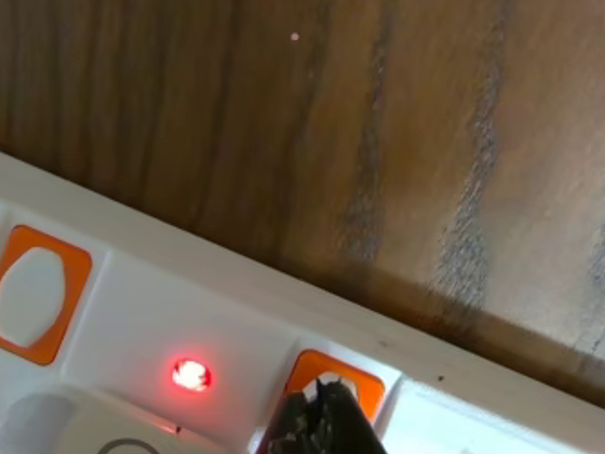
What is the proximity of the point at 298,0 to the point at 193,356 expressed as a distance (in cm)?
6.3

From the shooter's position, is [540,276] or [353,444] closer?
[353,444]

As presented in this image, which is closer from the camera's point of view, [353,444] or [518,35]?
[353,444]

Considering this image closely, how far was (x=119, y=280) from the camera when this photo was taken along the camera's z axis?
9.8 cm

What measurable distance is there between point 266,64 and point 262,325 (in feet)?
0.149

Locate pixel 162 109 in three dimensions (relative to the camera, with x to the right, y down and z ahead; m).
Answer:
(-0.026, -0.022, 0.110)

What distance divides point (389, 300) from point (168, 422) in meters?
0.047

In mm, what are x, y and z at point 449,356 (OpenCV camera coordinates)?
(27, 23, 107)

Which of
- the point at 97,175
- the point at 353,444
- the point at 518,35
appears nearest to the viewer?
the point at 353,444

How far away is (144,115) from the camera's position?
0.365 feet

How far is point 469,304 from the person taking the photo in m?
0.112

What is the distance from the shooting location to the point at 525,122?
0.100 metres

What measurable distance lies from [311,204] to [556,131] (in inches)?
1.74

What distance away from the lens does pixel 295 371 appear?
99 millimetres

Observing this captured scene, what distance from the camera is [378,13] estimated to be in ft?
0.321

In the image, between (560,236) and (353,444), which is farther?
(560,236)

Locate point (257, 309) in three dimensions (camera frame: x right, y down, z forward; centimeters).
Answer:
(-0.8, 1.4, 9.9)

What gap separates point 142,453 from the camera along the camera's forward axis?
85mm

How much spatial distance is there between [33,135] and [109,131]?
0.017 meters

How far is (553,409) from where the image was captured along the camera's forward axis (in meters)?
0.103

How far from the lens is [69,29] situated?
10.9 centimetres

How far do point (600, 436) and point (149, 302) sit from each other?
8.0 centimetres

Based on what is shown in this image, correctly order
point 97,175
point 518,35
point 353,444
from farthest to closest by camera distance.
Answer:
point 97,175 → point 518,35 → point 353,444
